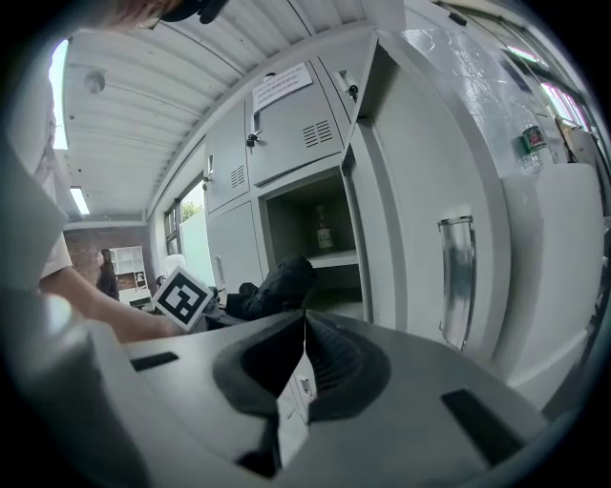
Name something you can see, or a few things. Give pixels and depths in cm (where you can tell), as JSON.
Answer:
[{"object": "shiny bar handle", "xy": [458, 277]}, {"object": "small bottle", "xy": [325, 230], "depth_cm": 57.2}]

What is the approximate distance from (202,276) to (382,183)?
8.283 ft

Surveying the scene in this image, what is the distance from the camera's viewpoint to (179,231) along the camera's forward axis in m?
2.256

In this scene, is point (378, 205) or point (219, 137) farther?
point (219, 137)

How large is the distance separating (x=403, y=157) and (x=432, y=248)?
8.5 centimetres

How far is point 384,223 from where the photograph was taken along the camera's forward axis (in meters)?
0.149

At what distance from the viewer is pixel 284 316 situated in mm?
92

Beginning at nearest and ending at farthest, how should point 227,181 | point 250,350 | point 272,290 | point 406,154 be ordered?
point 250,350 < point 406,154 < point 272,290 < point 227,181

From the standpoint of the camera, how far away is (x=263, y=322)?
0.270 ft

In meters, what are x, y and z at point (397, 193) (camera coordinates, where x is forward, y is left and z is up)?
(0.133, -0.098, 0.052)

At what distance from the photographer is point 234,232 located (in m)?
0.447

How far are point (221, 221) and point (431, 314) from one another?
1.891ft

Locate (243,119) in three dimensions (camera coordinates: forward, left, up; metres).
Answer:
(0.409, 0.222, 0.447)

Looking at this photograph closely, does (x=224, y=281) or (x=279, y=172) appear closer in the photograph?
(x=279, y=172)

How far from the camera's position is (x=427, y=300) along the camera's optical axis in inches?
4.04

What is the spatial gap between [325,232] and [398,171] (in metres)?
0.453

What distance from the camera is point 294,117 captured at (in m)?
0.316

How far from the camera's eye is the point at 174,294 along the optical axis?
144 mm
